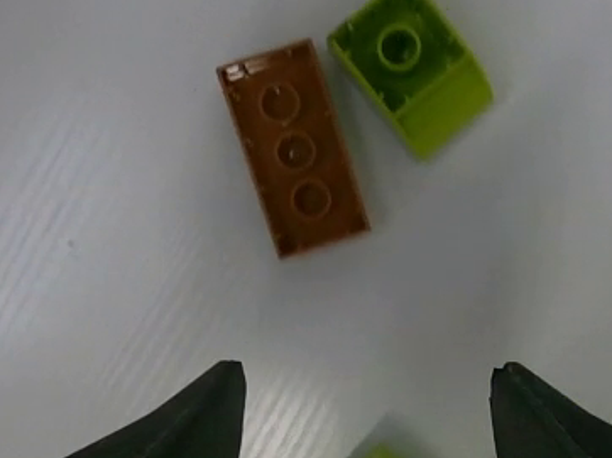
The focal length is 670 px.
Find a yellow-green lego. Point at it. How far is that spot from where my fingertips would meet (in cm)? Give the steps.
Where the fingertips would meet: at (364, 385), depth ≈ 14.9 cm
Yellow-green lego: at (404, 53), depth ≈ 20.5 cm
Forward = object depth - fingertip depth = 20.5 - 14.9 = 5.6 cm
Right of the fingertips ≈ 1.1 cm
Down from the fingertips ≈ -9.4 cm
Distance = √(forward² + right² + down²) = √(5.6² + 1.1² + (-9.4)²) = 11.0 cm
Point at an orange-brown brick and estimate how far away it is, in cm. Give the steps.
Pixel: (276, 90)
Opposite edges: (263, 53), (324, 243)
Apparent span = √((324 - 263)² + (243 - 53)²) = 200 px
Actual span ≈ 6.3 cm
Distance from the camera = focal length × actual span / apparent span = 670 × 6.3 / 200 = 21.1 cm
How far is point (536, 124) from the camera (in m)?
0.22
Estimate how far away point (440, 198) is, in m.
0.23
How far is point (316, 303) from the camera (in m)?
0.23
